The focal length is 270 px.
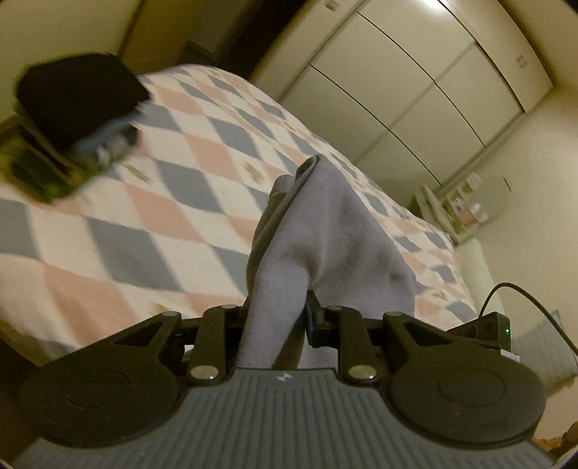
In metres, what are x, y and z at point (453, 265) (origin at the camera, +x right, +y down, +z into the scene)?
(0.942, 0.193, 1.286)

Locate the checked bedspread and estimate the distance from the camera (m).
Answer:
(151, 202), 0.543 m

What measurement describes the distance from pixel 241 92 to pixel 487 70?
2.117 meters

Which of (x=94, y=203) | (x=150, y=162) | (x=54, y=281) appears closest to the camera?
(x=54, y=281)

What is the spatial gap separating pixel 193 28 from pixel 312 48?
1.057 meters

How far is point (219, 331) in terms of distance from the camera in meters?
0.083

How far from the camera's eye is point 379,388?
0.183ft

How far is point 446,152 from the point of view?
2.111 metres

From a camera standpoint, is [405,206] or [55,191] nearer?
[55,191]

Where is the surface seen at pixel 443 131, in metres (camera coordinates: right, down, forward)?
(1.416, -0.885, 1.997)

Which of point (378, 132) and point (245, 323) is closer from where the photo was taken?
point (245, 323)

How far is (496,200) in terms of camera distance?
1688mm

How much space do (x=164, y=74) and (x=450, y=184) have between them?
2492 millimetres

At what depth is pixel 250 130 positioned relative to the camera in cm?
90.3

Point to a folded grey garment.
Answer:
(325, 235)

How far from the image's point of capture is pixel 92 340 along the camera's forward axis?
0.301m

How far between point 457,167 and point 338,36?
1.610 m

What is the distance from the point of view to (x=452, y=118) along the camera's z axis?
1905mm

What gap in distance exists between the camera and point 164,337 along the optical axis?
7.5cm
